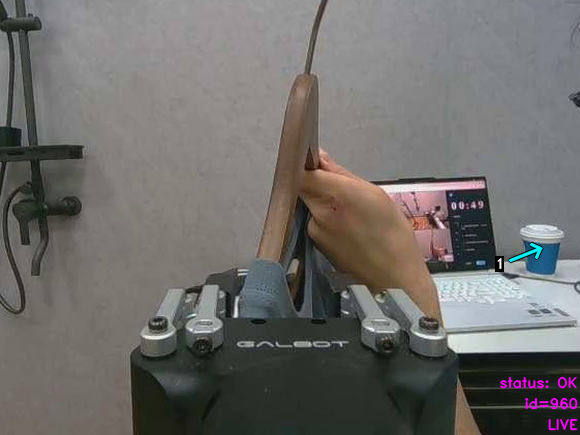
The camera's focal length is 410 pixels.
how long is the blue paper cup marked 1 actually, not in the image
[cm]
Probably 12.4 cm.
